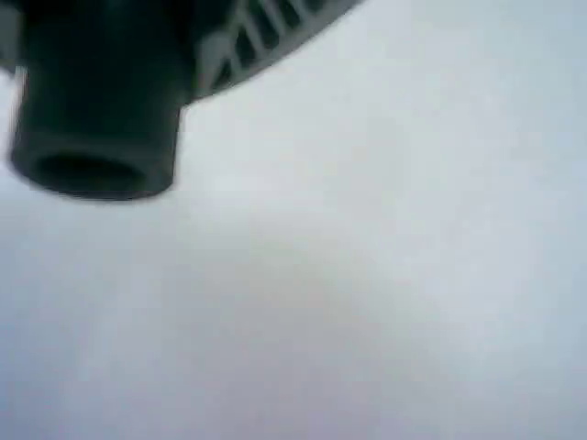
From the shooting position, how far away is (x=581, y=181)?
161 mm

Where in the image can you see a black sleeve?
[96, 120]

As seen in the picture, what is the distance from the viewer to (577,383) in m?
0.189

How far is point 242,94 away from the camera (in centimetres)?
15.6

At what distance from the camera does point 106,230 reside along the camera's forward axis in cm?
17.4

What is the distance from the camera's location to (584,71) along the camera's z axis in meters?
0.149

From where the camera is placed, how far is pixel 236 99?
0.156 meters

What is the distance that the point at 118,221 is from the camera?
0.173 metres

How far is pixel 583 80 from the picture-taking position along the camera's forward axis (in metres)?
0.150
